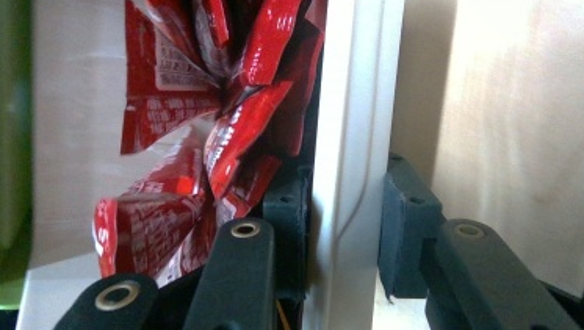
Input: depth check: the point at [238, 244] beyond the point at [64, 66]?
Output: No.
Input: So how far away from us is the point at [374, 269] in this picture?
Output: 8.3 centimeters.
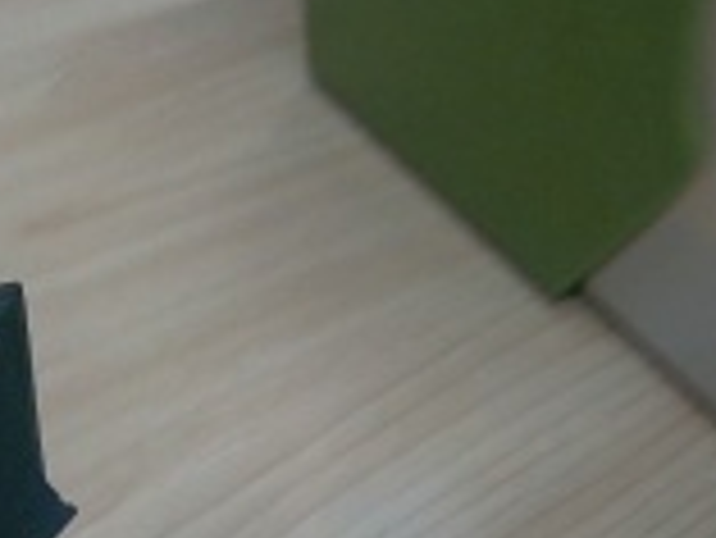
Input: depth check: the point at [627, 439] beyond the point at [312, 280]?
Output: No.
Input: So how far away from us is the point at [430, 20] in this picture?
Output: 24.6 centimeters.
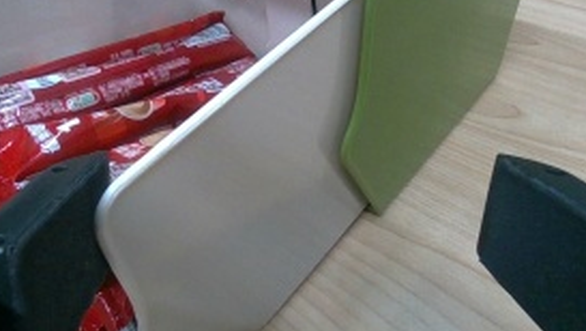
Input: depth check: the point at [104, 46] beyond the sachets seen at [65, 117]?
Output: Yes.
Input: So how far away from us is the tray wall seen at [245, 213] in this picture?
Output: 11.1 centimeters.
